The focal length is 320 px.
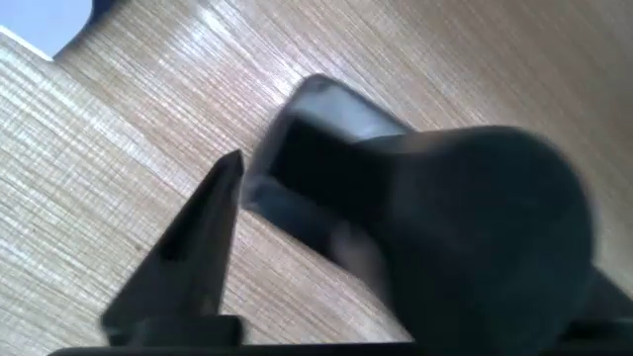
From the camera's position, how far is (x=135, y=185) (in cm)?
17.2

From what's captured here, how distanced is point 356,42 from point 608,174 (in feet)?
0.78

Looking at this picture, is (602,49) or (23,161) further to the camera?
(602,49)

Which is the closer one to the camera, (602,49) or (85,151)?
(85,151)

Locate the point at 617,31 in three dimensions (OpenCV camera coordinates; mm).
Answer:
(241, -115, 257)

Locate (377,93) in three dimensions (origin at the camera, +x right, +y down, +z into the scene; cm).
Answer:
(3.9, -5.2, 20.6)

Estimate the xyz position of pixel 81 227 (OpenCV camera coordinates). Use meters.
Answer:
(-0.123, 0.028, 0.167)

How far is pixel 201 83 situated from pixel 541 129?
24.3cm

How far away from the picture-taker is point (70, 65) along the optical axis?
16.2cm

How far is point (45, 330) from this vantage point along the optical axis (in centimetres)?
16.6

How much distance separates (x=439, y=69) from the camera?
8.52 inches

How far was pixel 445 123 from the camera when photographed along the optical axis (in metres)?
0.22

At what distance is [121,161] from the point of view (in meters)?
0.17

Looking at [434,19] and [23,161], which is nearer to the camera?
[23,161]

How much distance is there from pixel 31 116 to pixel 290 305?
0.17 meters

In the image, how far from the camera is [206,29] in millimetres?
177

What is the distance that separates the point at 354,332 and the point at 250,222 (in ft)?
0.34

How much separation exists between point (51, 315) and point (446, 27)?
0.950ft

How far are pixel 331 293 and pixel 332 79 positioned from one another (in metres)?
0.13

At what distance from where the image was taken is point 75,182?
6.51 inches

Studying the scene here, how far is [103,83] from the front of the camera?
0.545 feet
